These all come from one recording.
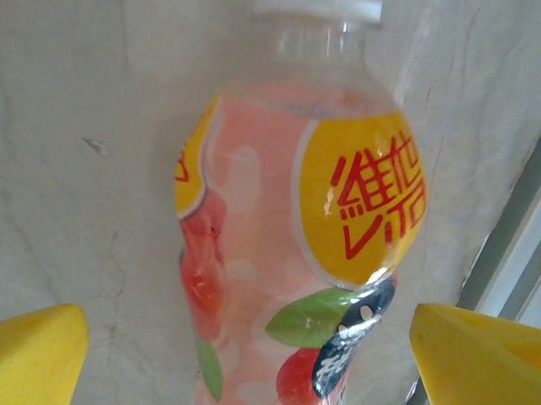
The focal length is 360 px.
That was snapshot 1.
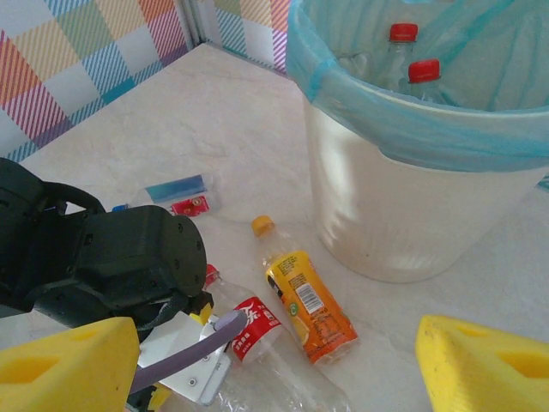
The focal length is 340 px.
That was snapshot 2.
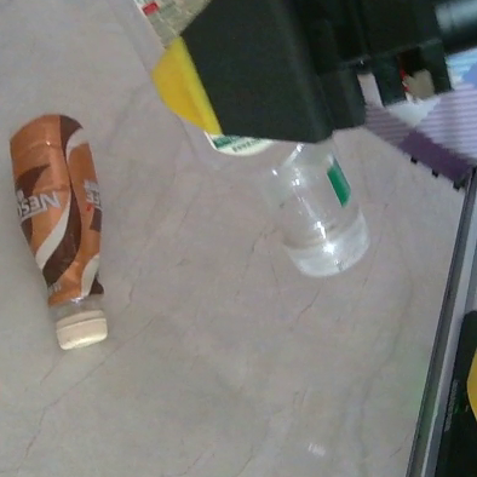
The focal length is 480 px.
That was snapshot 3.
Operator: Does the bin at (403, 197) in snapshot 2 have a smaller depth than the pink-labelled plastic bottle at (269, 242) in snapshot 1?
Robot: No
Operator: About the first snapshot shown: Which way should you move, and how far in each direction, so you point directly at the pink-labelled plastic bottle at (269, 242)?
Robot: 0.4 cm right and 2.7 cm up
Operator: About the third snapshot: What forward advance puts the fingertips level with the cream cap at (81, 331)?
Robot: Around 16.8 cm
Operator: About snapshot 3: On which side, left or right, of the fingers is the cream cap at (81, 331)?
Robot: Left
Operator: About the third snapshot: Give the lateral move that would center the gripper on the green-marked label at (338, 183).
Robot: 4.9 cm right
